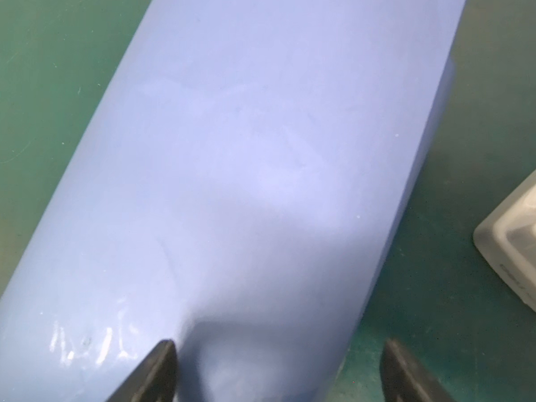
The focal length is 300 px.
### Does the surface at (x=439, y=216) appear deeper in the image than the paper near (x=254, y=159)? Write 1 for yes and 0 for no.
1

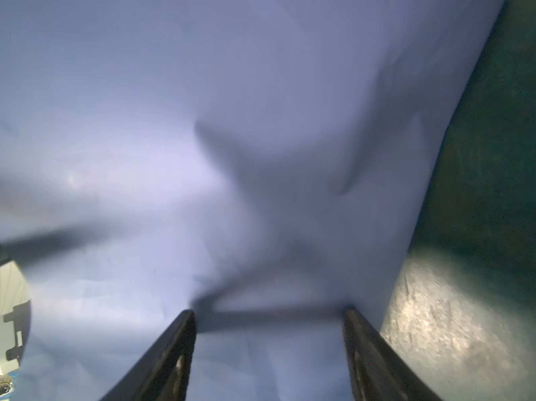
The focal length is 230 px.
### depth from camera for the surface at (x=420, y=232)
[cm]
13.3

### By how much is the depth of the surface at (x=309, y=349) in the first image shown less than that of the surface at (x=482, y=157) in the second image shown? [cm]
2.3

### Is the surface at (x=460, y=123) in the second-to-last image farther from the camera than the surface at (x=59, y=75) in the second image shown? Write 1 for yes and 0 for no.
1

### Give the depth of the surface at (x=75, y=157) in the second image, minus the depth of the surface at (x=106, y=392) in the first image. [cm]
-3.0

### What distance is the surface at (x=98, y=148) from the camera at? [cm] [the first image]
12.9

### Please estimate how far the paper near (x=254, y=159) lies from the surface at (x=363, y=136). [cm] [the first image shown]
3.8

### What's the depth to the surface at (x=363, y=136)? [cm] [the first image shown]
9.7

